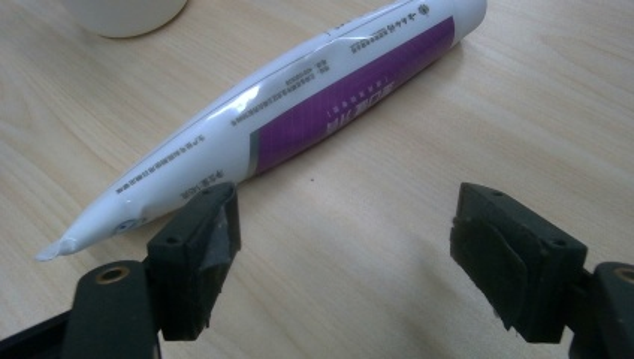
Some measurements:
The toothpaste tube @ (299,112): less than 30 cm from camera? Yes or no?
yes
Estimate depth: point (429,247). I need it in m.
0.124 m
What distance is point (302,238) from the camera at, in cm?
12.9 cm
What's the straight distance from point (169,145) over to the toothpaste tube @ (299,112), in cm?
4.9 cm
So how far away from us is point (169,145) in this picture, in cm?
11.1 cm
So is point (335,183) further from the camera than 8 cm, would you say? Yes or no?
yes
